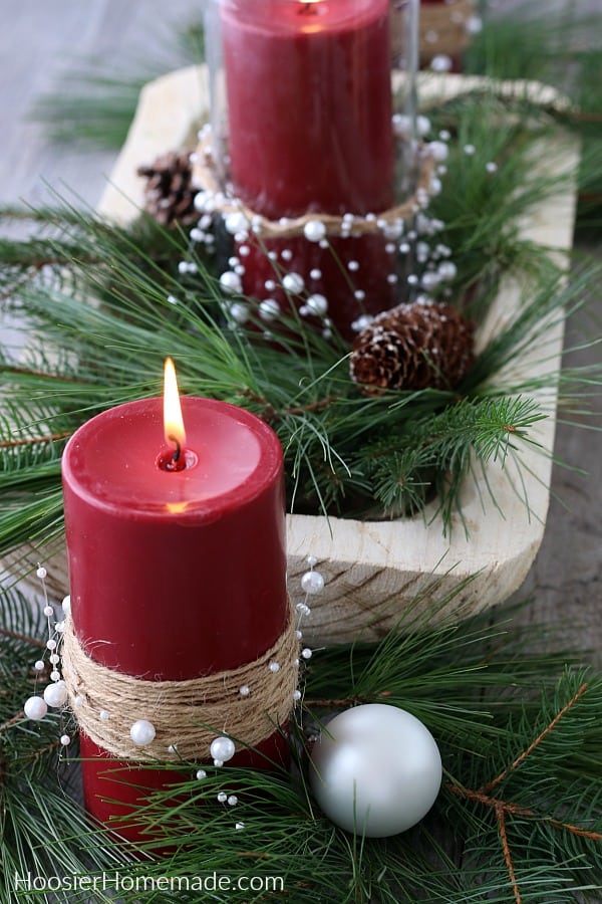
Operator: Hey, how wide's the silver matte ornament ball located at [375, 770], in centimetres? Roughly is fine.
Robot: 5 centimetres.
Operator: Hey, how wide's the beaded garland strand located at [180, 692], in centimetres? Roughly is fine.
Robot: 9 centimetres.
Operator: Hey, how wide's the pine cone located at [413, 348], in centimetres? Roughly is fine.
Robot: 4 centimetres.
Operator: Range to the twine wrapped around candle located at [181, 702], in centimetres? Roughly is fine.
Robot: 65 centimetres.
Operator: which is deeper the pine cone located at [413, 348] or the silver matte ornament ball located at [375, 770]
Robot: The pine cone.
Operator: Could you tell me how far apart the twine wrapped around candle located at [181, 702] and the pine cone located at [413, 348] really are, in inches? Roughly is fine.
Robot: 9 inches.
